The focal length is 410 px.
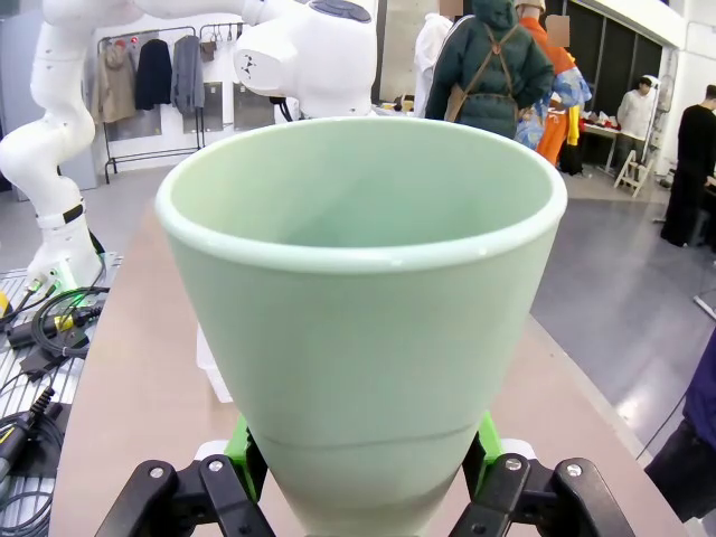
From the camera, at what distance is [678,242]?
301.0cm

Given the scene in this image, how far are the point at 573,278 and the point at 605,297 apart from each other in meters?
0.25

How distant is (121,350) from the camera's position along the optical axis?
44.7cm

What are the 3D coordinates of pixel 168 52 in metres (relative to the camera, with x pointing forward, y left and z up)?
(2.958, 1.734, 2.101)

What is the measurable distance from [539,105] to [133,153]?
3.56 metres

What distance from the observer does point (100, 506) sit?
0.28m

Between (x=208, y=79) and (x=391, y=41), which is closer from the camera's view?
(x=208, y=79)

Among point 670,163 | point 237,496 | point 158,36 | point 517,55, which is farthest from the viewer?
point 670,163

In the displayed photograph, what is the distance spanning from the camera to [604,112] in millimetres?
4489

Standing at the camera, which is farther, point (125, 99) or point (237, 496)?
point (125, 99)

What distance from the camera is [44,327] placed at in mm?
616

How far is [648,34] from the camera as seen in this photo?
12.472 ft

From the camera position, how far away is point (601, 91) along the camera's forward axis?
4.31 m

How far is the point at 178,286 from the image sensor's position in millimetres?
573

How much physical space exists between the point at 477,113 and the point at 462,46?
0.32m

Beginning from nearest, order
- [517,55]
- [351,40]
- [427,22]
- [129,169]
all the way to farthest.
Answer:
[351,40], [517,55], [427,22], [129,169]

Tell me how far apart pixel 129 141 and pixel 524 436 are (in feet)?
13.54

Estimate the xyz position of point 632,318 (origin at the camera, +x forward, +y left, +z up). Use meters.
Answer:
(2.037, -1.628, -0.203)

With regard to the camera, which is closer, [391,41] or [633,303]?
[633,303]

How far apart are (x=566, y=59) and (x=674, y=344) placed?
5.544ft

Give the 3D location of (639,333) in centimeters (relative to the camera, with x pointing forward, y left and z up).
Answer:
(191.8, -159.2, -28.3)

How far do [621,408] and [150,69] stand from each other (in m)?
4.21

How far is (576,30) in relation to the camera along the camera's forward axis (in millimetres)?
3783
